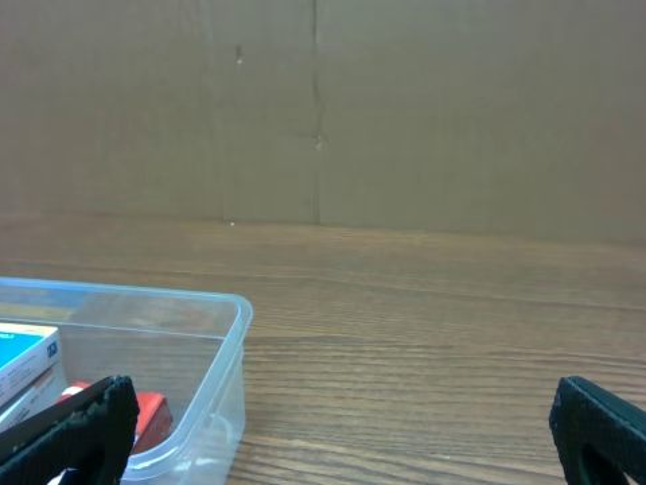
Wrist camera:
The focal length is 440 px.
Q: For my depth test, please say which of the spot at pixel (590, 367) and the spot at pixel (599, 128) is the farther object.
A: spot at pixel (599, 128)
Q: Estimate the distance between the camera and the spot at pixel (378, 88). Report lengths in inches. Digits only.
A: 21.7
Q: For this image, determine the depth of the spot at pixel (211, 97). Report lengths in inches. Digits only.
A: 23.2
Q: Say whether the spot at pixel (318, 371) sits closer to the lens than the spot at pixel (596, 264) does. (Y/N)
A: Y.
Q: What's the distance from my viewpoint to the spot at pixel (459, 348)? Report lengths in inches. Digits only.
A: 15.5
